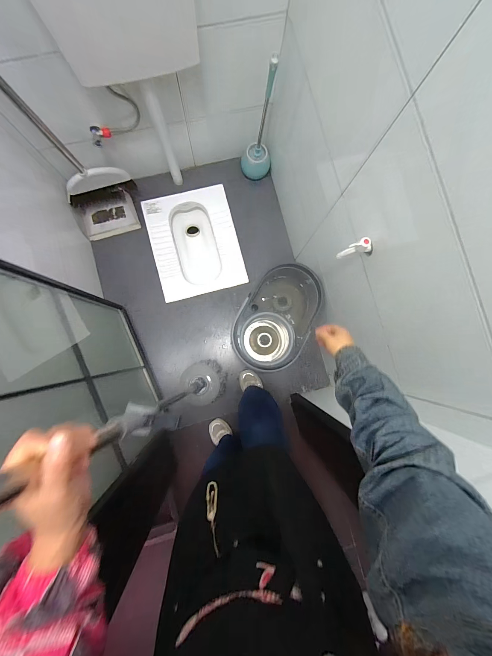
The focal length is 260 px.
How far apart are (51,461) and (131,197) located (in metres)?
1.368

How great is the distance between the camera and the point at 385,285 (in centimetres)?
70.6

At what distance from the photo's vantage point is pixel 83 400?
659 mm

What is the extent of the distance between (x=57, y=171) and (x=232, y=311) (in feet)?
3.209

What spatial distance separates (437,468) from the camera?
0.284 m

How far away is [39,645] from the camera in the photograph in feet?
0.733

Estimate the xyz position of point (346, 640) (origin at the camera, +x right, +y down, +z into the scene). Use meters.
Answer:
(0.138, 0.430, 0.359)

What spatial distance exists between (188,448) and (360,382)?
1.013m

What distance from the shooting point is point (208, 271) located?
1.375 metres

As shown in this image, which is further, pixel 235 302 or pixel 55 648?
pixel 235 302

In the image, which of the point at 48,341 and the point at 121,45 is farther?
the point at 48,341

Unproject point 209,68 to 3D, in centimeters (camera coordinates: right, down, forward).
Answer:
(-17.5, -124.4, 125.6)

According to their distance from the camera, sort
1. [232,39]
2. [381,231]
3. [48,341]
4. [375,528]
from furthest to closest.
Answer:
[48,341]
[232,39]
[381,231]
[375,528]

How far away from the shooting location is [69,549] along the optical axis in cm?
23.8

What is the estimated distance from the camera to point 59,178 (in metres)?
1.150

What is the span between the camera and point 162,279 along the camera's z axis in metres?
1.340

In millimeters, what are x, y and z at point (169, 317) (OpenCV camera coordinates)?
(-383, -55, 1316)

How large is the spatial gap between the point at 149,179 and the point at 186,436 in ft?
4.280

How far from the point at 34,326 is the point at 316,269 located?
152.8cm

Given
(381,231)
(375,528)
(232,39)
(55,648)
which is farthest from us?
(232,39)

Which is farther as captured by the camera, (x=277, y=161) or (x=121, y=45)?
(x=277, y=161)

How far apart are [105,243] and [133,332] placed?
0.493 metres

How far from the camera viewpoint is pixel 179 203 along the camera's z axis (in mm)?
1383
